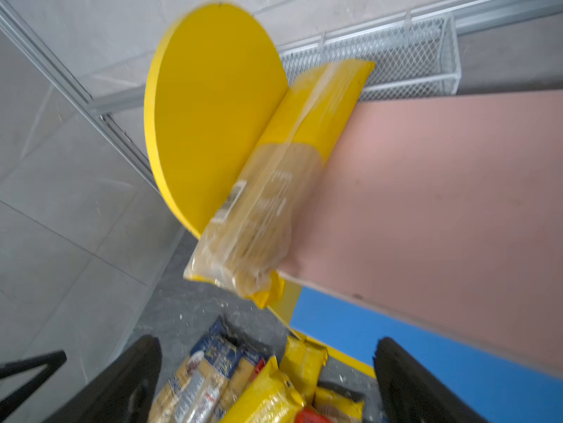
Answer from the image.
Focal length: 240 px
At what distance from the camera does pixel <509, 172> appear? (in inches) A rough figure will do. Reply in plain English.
In camera coordinates, pixel <509, 172> has a depth of 7 in.
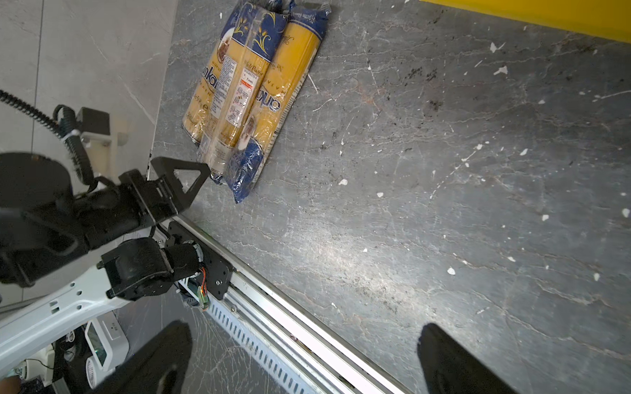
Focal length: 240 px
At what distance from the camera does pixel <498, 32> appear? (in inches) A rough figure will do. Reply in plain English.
In camera coordinates, pixel <498, 32> has a depth of 10 in.
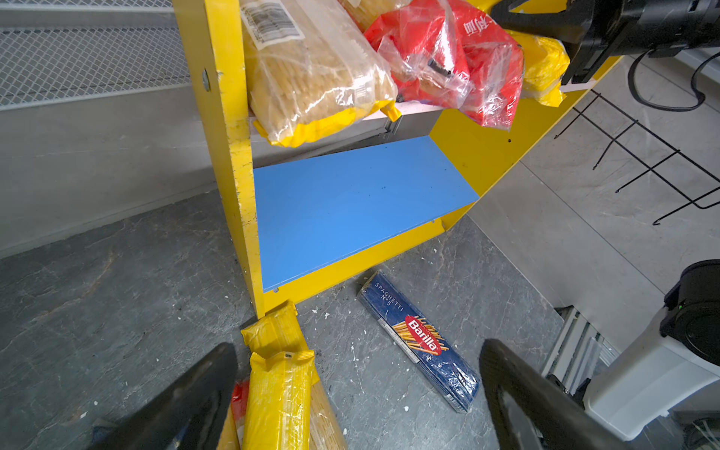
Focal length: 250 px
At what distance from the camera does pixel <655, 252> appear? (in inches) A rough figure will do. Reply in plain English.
In camera coordinates, pixel <655, 252> has a depth of 20 in.
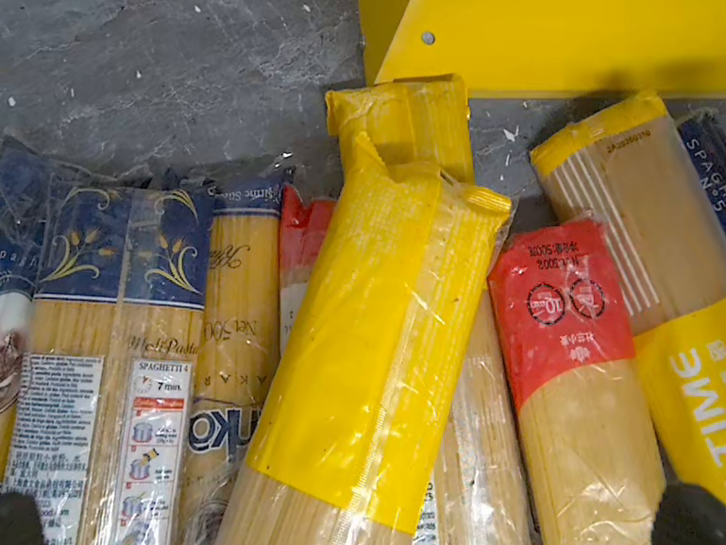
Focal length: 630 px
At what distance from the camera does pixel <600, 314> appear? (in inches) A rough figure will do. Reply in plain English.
In camera coordinates, pixel <600, 314> has a depth of 14 in.
